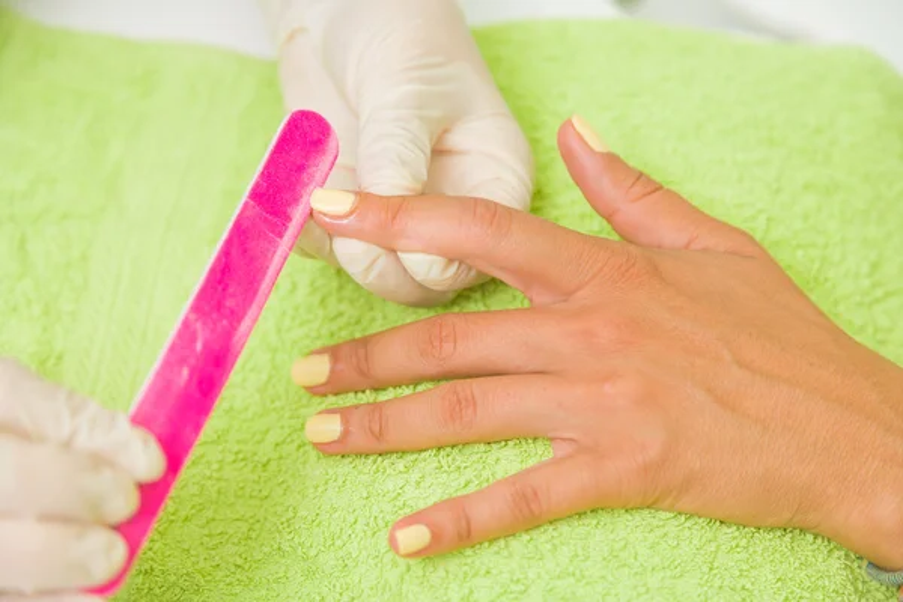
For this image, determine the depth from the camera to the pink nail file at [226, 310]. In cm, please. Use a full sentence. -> The distance from the camera to the pink nail file at [226, 310] is 43.0 cm.
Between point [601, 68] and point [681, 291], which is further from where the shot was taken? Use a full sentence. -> Of point [681, 291] and point [601, 68], the one farther from the camera is point [601, 68].
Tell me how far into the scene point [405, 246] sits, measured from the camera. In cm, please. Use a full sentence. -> The scene depth at point [405, 246] is 47.3 cm.
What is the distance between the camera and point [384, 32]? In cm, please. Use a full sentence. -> Seen from the camera, point [384, 32] lies at a depth of 52.3 cm.
